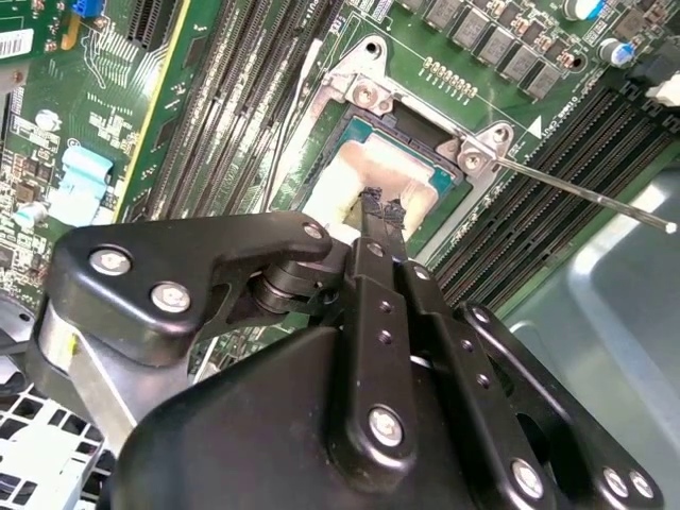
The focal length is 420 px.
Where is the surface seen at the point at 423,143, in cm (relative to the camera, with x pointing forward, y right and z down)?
(15.7, 3.2, -4.1)

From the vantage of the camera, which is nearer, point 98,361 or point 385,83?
point 98,361

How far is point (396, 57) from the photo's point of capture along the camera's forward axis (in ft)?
0.465

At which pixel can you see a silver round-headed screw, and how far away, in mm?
(385, 426), 62 mm

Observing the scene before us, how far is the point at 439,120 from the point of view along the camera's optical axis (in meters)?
0.147

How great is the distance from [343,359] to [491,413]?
0.093ft

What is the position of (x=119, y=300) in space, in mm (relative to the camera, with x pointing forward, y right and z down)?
(63, -33, 7)

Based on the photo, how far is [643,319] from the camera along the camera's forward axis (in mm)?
146

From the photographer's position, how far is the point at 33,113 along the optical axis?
6.17 inches

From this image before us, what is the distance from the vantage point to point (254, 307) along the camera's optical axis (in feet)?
0.355

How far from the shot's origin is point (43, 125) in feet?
0.514

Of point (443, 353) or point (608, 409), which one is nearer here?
point (443, 353)

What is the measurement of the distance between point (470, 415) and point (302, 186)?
0.114 meters

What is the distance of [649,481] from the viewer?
85mm

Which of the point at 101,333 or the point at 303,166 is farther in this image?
the point at 303,166

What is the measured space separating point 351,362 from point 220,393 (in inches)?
0.87

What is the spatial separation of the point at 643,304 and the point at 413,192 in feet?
0.297

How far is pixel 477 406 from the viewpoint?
7.6cm
